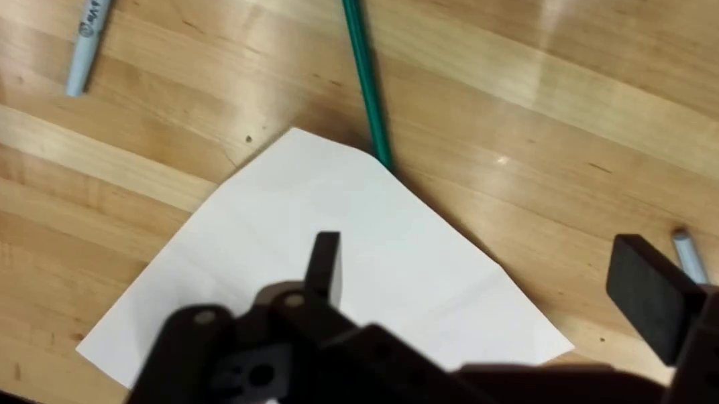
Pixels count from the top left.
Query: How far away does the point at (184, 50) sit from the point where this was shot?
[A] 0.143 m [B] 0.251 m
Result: B
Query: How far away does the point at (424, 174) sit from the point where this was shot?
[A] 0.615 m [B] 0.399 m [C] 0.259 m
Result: C
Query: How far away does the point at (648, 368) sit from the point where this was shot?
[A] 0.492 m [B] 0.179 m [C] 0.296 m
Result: C
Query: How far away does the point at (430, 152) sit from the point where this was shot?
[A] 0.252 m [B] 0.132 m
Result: A
